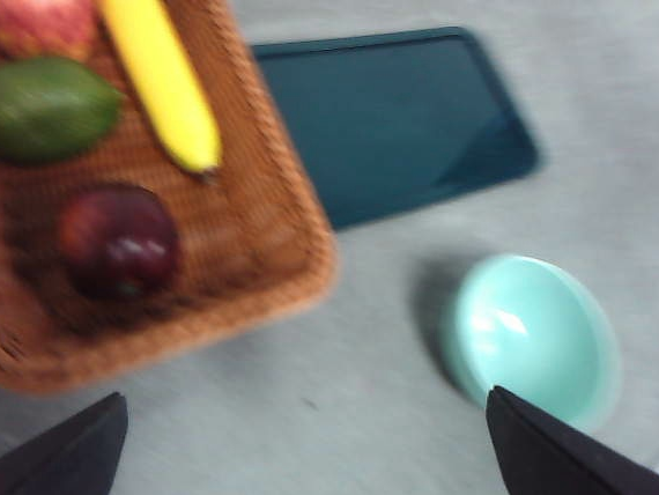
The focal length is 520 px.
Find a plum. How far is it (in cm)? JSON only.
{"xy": [118, 242], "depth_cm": 27.3}
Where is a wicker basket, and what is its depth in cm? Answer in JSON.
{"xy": [279, 283], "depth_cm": 31.0}
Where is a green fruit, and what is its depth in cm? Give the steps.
Position in the image: (41, 106)
Edge pixels: (43, 57), (43, 161)
Apparent span = 161 - 57 = 104 px
Real span ≈ 5.7 cm
Distance from the camera = focal length · real span / apparent span = 520 · 5.7 / 104 = 28.5 cm
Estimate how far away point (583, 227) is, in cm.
48.5
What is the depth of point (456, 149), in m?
0.461
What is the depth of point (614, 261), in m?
0.484
